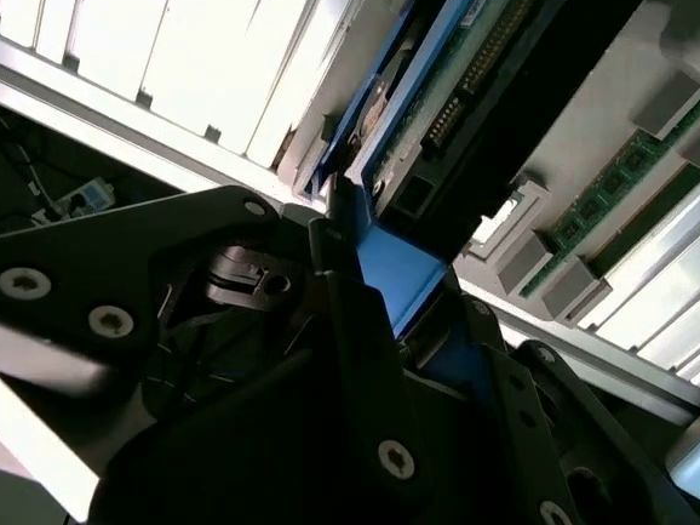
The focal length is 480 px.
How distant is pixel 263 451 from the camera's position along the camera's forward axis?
0.217 feet

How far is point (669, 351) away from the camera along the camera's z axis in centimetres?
34.4

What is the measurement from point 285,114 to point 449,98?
166 mm

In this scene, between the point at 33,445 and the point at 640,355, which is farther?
the point at 640,355

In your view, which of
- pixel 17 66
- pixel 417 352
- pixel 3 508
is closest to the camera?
pixel 417 352

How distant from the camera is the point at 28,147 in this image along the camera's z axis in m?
1.13

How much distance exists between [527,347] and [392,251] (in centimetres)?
4.1

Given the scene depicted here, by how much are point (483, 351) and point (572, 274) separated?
0.23 m

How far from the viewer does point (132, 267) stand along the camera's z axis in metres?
0.07

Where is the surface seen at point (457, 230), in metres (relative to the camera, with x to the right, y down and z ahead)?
(0.026, -0.008, 0.117)

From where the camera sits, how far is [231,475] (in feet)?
0.20

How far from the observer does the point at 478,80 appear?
107 mm

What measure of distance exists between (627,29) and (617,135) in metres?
0.05

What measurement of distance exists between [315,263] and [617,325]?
302 millimetres

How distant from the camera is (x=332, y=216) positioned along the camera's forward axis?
0.437 ft

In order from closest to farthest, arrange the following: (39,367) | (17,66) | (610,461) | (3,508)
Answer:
(39,367) < (610,461) < (17,66) < (3,508)

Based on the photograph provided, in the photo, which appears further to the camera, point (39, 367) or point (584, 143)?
point (584, 143)

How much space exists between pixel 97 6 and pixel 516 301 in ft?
0.98

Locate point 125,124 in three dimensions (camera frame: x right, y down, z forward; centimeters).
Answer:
(-12.7, -7.8, 26.7)

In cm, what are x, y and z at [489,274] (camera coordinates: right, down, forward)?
(9.1, 0.8, 31.3)

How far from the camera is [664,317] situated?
0.33 metres

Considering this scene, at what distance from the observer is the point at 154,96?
0.26 meters

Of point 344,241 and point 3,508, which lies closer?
point 344,241
